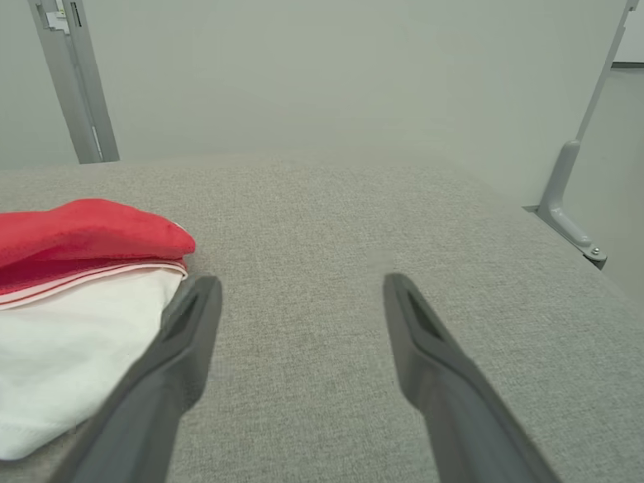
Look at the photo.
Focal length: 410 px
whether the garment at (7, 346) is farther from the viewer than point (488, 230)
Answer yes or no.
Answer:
no
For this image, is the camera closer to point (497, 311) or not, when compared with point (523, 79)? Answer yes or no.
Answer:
yes
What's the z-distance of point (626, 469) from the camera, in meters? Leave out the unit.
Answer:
0.198
